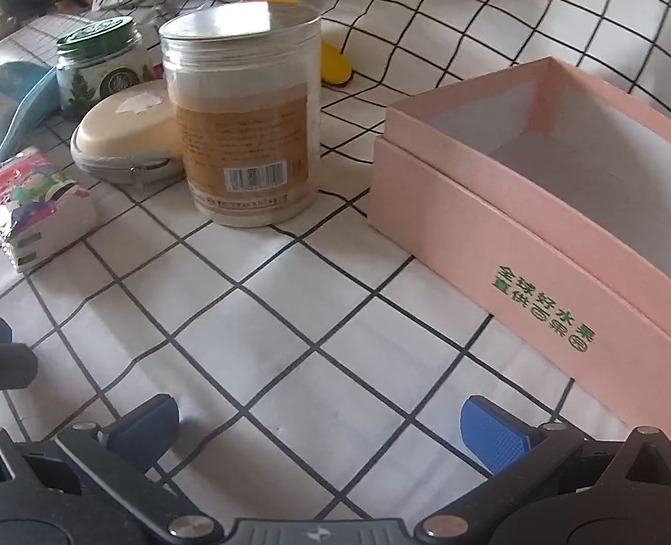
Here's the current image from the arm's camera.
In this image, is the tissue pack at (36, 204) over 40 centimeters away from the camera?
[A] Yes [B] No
[B]
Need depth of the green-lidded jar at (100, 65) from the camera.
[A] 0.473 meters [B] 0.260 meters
[B]
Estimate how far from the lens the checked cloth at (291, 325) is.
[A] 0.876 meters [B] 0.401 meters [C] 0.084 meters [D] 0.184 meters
[D]
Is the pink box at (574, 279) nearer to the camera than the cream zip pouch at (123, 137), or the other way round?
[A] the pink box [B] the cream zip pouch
[A]
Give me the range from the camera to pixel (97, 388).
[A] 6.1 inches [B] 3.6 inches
[A]
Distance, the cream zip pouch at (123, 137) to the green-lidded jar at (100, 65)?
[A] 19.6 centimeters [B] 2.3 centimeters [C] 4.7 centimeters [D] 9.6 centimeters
[D]
